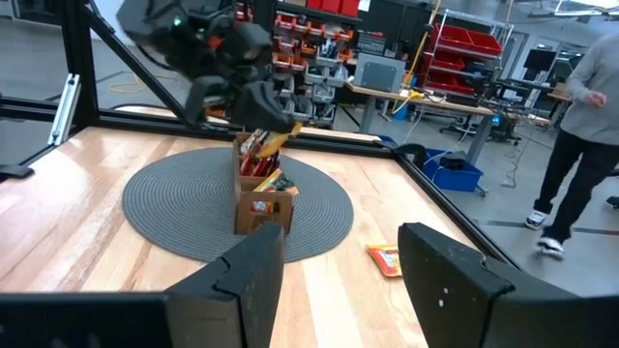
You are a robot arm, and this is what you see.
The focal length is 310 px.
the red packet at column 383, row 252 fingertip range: 0.363m
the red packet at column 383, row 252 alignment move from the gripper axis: 0.092m right / 0.208m down
